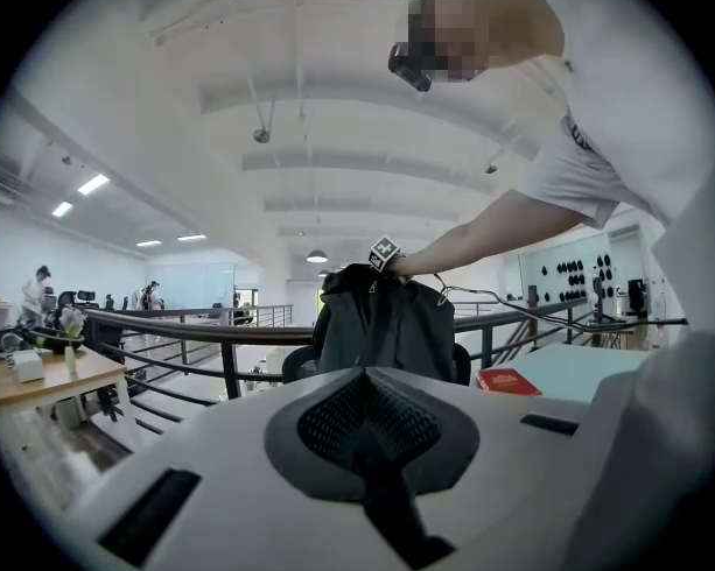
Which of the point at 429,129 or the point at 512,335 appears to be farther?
the point at 512,335

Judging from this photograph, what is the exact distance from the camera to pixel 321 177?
338.2 centimetres

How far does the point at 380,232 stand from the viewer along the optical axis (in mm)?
5845

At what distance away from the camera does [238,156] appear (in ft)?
8.080

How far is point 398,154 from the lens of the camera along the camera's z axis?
9.125 ft

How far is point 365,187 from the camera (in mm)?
3781

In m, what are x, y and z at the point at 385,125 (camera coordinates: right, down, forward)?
(0.421, -2.477, 2.129)

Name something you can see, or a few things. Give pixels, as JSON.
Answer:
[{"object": "jacket", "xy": [381, 323]}, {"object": "red booklet", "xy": [506, 382]}]

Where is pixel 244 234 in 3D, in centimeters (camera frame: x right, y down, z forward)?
(-250.0, -111.3, 343.7)

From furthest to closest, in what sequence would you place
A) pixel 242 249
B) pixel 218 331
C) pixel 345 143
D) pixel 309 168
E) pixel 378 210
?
pixel 378 210 > pixel 242 249 > pixel 309 168 > pixel 345 143 > pixel 218 331

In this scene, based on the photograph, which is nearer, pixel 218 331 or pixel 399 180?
pixel 218 331

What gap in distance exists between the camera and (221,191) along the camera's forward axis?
93.43 inches

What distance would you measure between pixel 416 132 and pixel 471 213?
11.343 feet

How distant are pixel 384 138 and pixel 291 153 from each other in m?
1.680

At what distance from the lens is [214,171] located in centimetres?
206.2

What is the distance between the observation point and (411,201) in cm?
432.5

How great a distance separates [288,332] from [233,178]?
11.788 feet

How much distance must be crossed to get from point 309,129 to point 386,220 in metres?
3.462
